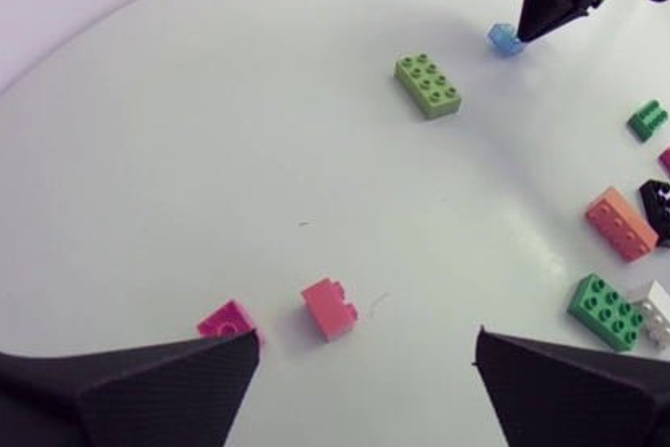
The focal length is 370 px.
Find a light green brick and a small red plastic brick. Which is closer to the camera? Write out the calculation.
Light green brick: pixel (433, 92), depth: about 28.4 cm
Small red plastic brick: pixel (333, 312), depth: about 21.1 cm
Compare the depths: 21.1 < 28.4
Answer: small red plastic brick
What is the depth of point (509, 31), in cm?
31.6
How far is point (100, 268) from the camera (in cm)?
24.6
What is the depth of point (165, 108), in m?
0.30
